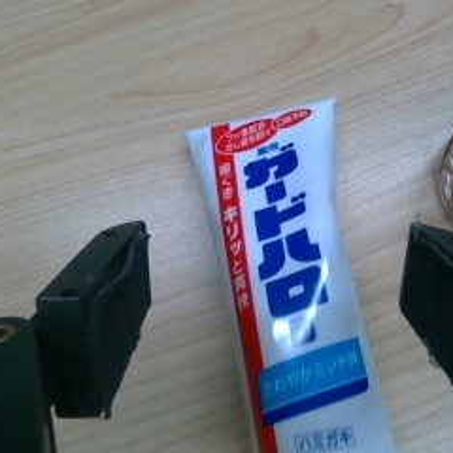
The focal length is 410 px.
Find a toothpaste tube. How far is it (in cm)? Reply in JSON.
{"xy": [263, 157], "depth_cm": 14.9}
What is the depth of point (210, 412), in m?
0.144
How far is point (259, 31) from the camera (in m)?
0.193
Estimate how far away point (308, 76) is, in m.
0.184
